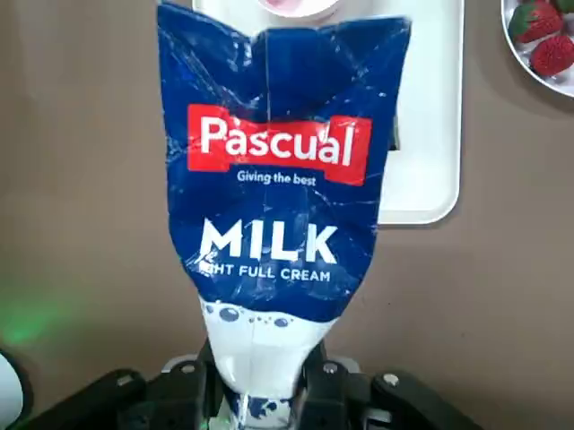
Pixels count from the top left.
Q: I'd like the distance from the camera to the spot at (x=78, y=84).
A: I'd say 430 millimetres.
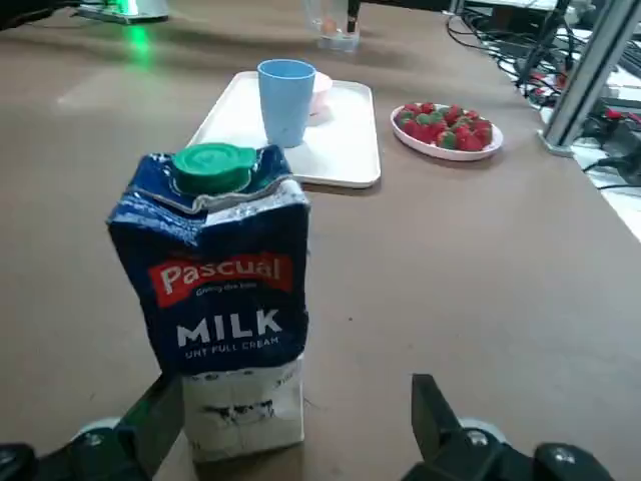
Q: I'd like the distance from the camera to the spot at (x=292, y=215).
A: I'd say 138 millimetres.
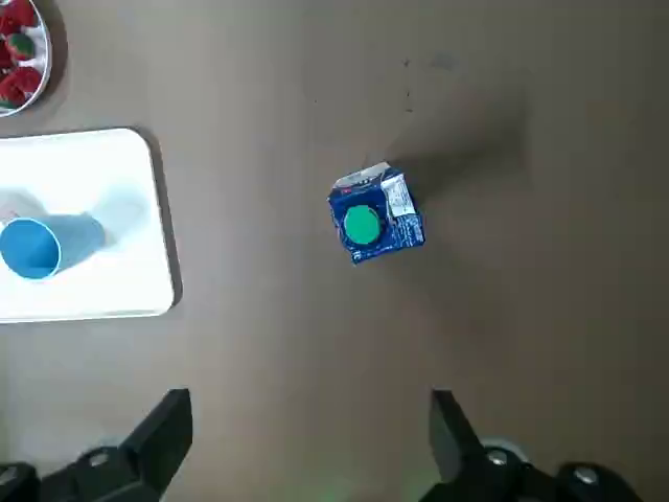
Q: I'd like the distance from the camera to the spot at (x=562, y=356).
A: I'd say 576 millimetres.
